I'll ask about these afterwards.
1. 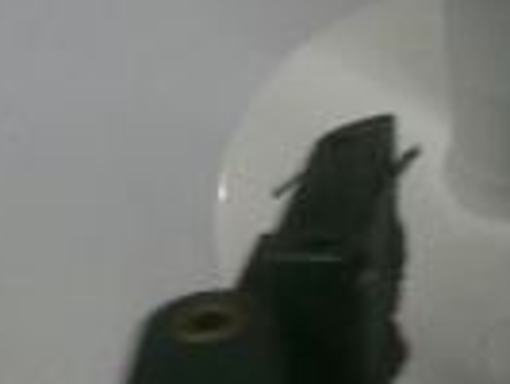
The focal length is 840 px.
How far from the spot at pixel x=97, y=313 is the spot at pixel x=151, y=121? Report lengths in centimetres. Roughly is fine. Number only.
5
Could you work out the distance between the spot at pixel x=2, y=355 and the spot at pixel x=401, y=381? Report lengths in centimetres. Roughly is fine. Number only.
9
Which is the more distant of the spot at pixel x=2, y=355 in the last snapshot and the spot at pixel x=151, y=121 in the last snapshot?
spot at pixel x=151, y=121 in the last snapshot
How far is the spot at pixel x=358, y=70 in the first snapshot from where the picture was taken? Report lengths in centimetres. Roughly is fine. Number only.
18
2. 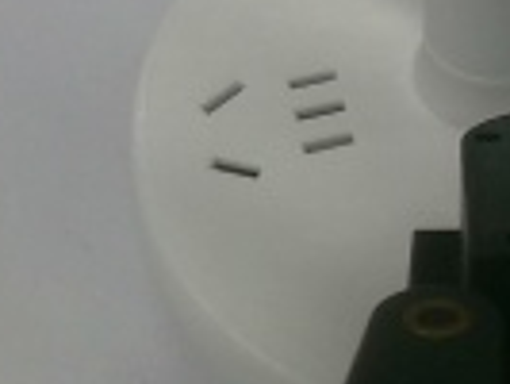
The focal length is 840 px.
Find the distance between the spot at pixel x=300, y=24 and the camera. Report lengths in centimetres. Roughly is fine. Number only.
14
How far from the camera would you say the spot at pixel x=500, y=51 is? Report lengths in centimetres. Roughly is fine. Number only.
10
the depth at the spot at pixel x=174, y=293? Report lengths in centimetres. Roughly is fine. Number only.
13
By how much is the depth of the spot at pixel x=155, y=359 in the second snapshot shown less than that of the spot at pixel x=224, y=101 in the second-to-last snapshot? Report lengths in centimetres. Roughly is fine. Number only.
8
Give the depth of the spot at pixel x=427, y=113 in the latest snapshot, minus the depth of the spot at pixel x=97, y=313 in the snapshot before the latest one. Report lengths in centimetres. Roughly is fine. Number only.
-7
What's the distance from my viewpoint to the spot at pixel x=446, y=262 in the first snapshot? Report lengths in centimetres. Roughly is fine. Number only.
15
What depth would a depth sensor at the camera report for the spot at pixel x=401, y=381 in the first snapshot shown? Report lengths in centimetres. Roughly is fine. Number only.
14
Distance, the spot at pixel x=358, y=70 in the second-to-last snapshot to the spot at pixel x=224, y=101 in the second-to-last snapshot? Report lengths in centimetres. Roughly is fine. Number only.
5
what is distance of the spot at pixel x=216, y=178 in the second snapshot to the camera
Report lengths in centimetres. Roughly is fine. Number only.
13
